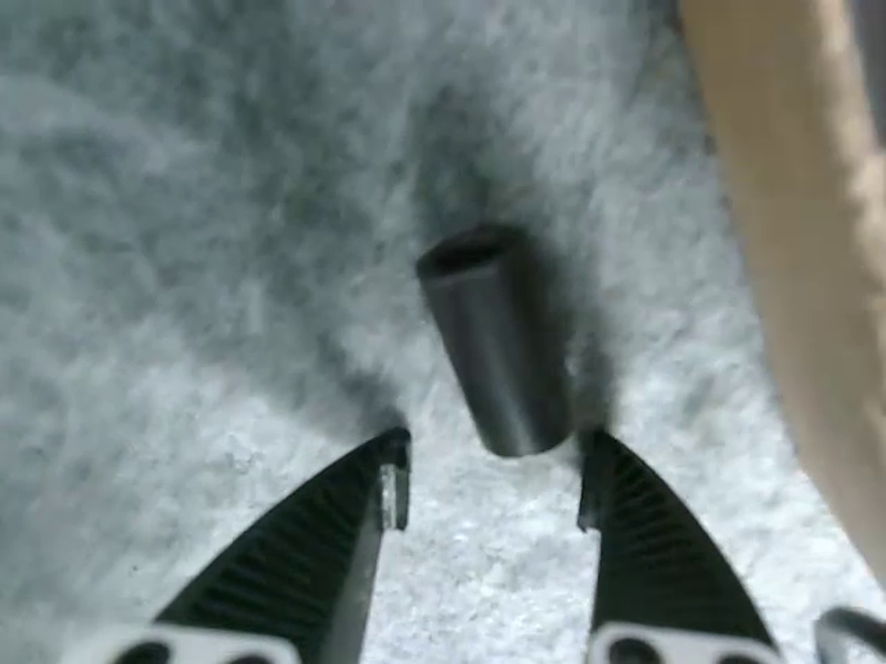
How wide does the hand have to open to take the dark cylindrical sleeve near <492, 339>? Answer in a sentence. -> I'd put it at 1.6 centimeters.
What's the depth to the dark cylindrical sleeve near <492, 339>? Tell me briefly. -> 9.2 centimeters.
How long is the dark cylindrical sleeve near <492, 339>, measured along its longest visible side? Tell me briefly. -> Looks like 3.7 centimeters.
